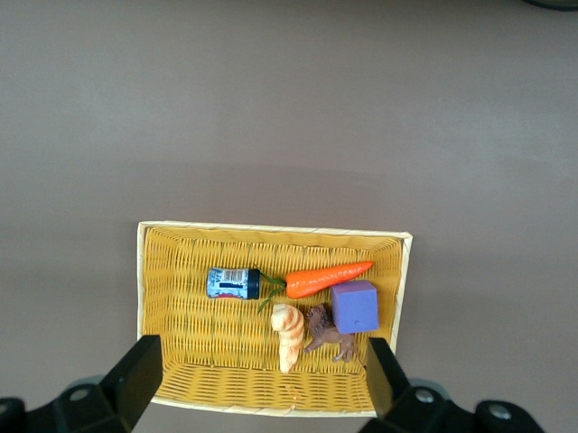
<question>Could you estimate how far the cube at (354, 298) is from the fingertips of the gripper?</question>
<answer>The straight-line distance between the gripper tips and the cube at (354, 298) is 36.8 cm.</answer>
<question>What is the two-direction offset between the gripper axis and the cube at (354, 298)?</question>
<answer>The sideways and vertical offset from the gripper's axis to the cube at (354, 298) is 10.7 cm to the right and 9.8 cm down.</answer>
